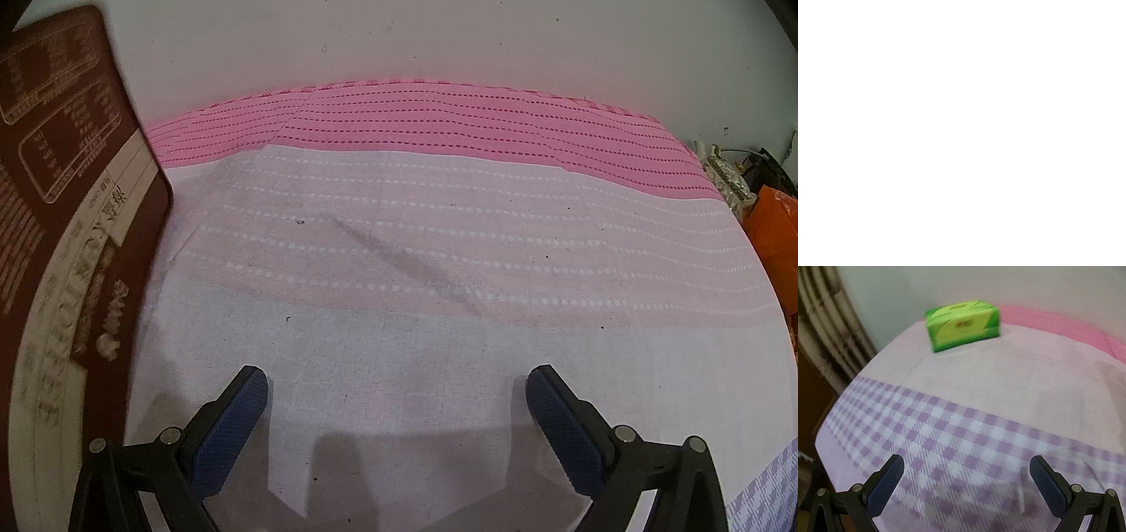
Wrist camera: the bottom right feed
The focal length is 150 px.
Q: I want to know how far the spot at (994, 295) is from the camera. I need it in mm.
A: It's roughly 379 millimetres from the lens.
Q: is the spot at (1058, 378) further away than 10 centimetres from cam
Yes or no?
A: yes
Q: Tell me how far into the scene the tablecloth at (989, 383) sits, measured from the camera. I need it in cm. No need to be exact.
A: Roughly 20 centimetres from the viewpoint.
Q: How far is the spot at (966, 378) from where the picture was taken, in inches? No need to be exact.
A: 8 inches or so.
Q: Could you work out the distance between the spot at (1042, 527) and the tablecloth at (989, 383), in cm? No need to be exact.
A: approx 18 centimetres
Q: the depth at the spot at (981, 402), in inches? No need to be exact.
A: The camera is 7 inches from the spot at (981, 402).
